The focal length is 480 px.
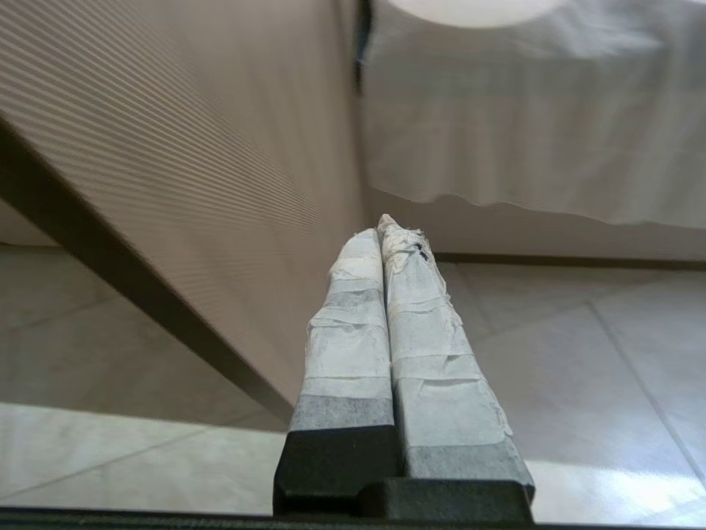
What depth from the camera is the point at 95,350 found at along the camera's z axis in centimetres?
94.4

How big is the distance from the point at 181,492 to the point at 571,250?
2.632 ft

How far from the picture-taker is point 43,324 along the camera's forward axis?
3.239 feet

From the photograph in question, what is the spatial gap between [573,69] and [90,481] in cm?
97.9

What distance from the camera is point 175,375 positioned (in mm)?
898

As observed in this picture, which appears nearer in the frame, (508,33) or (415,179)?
(508,33)

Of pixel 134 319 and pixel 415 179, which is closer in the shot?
pixel 415 179

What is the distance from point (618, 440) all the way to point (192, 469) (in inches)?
27.94

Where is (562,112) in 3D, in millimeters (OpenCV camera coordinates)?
(258, -188, 588)

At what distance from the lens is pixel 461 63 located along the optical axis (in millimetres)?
558

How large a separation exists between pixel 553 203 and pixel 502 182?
9.3cm

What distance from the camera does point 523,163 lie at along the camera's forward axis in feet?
2.168

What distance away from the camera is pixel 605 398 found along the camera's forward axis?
0.791 m

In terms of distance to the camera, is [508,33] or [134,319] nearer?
[508,33]

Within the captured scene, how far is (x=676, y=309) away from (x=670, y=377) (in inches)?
5.25

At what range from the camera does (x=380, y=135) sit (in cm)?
64.2

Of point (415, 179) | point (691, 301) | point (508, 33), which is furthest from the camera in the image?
point (691, 301)

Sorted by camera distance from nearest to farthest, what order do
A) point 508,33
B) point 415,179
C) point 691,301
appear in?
point 508,33
point 415,179
point 691,301

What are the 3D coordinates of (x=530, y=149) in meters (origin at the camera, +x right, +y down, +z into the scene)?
(0.239, -0.155, 0.641)

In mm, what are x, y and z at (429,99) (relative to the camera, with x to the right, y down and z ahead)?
(95, -208, 594)

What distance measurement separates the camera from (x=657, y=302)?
2.837 feet

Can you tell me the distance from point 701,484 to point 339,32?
0.822 m

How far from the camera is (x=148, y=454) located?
827 mm
